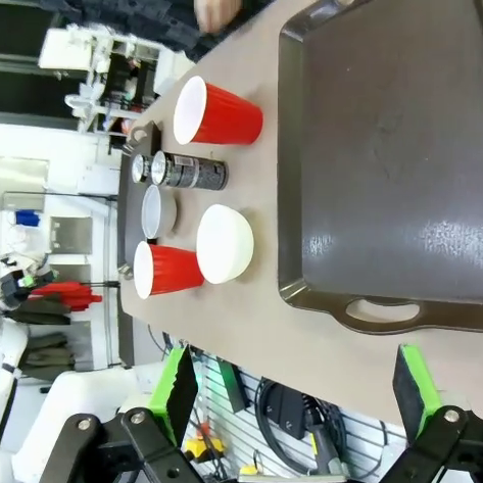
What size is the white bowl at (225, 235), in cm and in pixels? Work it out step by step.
Real span ≈ 10.5 cm
Edge pixels: (225, 206), (225, 282)
Span in the image = 282 − 206 = 76 px
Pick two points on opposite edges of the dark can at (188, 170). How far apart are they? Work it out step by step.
Real span ≈ 4.7 cm
Edge pixels: (186, 187), (191, 157)
Span in the image = √((191 − 186)² + (187 − 157)²) = 30 px
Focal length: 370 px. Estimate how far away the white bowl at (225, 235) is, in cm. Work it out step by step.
Depth = focal length × real span ÷ span in the image = 370 × 10.5 ÷ 76 = 51.1 cm
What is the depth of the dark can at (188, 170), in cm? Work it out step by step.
Depth = focal length × real span ÷ span in the image = 370 × 4.7 ÷ 30 = 58.0 cm
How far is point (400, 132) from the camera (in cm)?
34.3
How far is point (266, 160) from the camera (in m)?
0.518
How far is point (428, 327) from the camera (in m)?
0.298
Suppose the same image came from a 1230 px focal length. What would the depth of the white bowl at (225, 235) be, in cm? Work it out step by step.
Depth = focal length × real span ÷ span in the image = 1230 × 10.5 ÷ 76 = 169.9 cm
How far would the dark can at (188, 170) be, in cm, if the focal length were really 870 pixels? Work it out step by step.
Depth = focal length × real span ÷ span in the image = 870 × 4.7 ÷ 30 = 136.3 cm
